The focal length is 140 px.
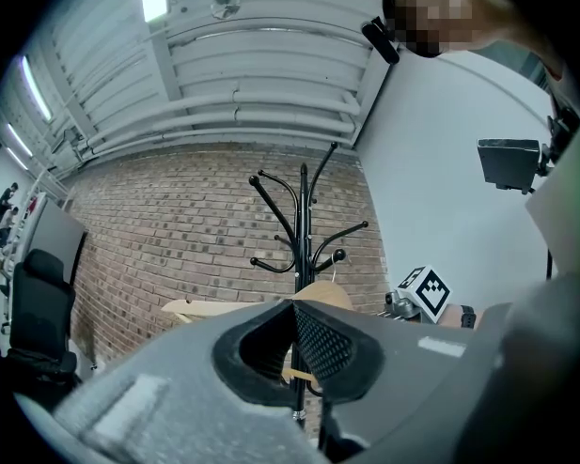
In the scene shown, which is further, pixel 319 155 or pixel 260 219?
pixel 319 155

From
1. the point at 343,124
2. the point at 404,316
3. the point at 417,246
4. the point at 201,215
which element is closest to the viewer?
the point at 404,316

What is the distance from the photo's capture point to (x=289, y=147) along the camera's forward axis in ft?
3.81

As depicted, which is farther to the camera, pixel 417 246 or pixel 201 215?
pixel 201 215

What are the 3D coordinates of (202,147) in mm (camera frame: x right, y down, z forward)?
(-811, -786, 1080)

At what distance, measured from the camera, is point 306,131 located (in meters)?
1.03

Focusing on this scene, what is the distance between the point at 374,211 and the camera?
0.96m

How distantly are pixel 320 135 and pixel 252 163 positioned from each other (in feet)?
1.99

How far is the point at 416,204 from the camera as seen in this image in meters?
0.61

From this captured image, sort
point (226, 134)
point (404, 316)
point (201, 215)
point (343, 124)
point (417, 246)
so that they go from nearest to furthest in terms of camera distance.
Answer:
point (404, 316) → point (417, 246) → point (201, 215) → point (343, 124) → point (226, 134)

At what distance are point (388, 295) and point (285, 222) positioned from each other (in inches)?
10.13

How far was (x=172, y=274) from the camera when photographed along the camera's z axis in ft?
2.12

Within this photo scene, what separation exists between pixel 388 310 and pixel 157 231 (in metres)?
1.18

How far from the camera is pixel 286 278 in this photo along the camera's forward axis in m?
0.72

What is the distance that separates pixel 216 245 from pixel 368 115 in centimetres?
166.0

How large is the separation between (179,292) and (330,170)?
134.0 centimetres

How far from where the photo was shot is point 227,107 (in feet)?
2.85

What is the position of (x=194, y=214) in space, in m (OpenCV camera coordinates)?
(-0.618, -0.113, 0.808)

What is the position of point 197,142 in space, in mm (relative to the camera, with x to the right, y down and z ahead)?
(-904, -887, 1110)

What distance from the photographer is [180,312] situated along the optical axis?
14.6 centimetres

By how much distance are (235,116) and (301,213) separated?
3.541 feet

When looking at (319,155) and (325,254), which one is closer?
(325,254)

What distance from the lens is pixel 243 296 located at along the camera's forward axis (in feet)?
2.17
